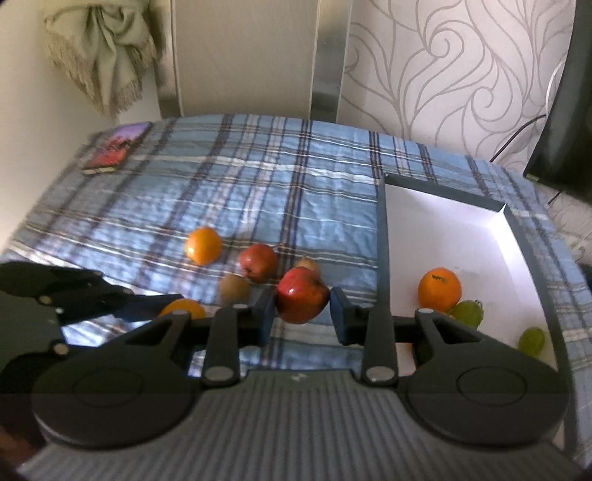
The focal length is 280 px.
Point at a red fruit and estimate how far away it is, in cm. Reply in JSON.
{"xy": [258, 261], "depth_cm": 21.4}
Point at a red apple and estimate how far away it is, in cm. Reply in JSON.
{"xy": [300, 294], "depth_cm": 13.5}
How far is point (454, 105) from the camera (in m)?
0.48
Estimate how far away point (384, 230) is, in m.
0.24
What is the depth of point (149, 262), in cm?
22.9
